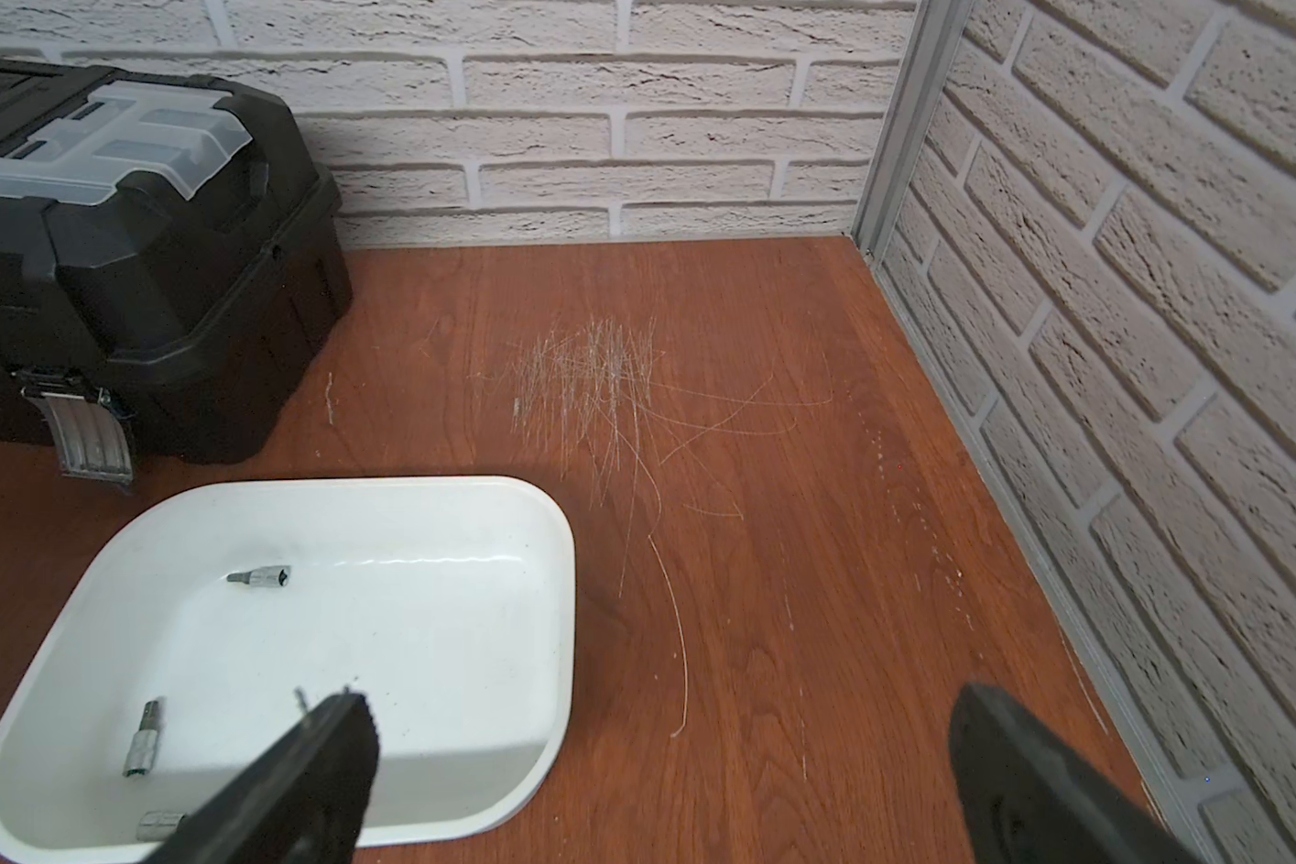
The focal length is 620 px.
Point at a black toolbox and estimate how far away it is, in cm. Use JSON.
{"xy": [83, 278], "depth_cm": 31.7}
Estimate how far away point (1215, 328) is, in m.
0.34
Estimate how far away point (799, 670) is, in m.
0.37
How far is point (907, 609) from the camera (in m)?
0.40
